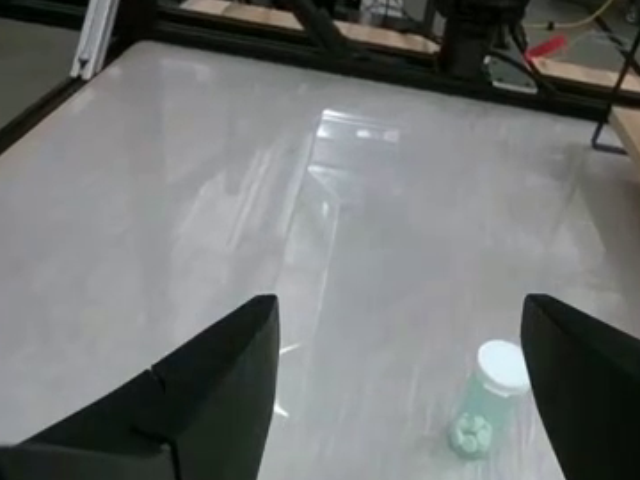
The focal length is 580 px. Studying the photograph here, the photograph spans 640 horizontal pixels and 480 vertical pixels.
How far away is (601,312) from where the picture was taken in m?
0.375

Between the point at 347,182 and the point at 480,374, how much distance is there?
9.55 inches

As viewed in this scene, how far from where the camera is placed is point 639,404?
0.071m

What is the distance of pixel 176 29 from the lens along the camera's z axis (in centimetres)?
64.6

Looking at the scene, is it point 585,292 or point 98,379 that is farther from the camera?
point 585,292

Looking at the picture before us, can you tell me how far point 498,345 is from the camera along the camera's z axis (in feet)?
0.840

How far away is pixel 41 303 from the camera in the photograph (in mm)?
337

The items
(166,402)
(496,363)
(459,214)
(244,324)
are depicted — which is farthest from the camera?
(459,214)

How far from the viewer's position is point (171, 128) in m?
0.502

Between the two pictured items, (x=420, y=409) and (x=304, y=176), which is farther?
(x=304, y=176)

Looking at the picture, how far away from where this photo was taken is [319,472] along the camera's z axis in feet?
0.892

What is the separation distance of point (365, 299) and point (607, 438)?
0.942 feet

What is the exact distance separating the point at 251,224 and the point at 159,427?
35.2 cm

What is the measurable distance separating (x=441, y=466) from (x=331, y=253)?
16.3 cm

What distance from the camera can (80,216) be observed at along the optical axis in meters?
0.400

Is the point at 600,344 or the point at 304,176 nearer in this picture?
the point at 600,344

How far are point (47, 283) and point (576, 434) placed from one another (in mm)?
328

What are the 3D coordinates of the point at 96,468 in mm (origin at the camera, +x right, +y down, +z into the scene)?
(-17, 17, 45)

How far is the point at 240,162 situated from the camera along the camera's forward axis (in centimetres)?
47.3

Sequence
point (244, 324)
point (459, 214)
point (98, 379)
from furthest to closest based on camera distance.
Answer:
1. point (459, 214)
2. point (98, 379)
3. point (244, 324)

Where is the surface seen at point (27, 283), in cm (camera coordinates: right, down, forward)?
(-16.8, 2.5, 34.7)

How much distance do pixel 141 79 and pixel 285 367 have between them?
1.218 feet

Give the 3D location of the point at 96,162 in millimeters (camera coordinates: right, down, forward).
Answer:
(-169, -59, 451)
